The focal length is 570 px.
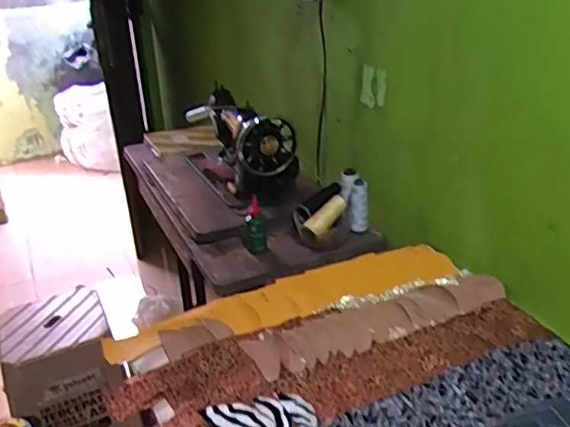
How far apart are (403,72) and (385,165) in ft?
0.722

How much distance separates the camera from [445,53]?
101.7 centimetres

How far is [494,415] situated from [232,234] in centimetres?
63.1

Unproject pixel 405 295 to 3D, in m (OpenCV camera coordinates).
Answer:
(0.209, 0.143, 0.994)

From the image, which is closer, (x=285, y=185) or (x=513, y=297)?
(x=513, y=297)

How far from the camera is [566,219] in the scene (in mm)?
869

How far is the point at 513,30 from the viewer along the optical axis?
87.2 cm

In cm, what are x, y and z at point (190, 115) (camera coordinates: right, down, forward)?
(-25.5, -26.6, 154.5)

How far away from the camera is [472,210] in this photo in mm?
1070

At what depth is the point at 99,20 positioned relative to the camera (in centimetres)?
260.3

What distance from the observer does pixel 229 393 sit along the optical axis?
0.820 m

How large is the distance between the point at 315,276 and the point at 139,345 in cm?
33.8

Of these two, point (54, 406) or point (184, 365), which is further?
point (54, 406)

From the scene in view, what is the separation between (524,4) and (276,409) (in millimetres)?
687

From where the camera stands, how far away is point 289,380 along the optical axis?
837 mm

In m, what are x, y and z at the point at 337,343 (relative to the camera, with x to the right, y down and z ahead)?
(0.084, 0.205, 0.900)

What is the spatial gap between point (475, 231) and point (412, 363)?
33.9 cm

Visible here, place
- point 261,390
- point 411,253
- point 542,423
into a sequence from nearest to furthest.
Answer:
point 542,423 → point 261,390 → point 411,253

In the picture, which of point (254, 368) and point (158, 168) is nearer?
point (254, 368)

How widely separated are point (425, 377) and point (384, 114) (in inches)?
24.92

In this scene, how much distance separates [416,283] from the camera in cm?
103.1

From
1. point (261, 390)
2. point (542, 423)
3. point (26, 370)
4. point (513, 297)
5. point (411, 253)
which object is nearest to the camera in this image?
point (542, 423)

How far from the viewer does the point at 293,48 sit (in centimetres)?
156.1
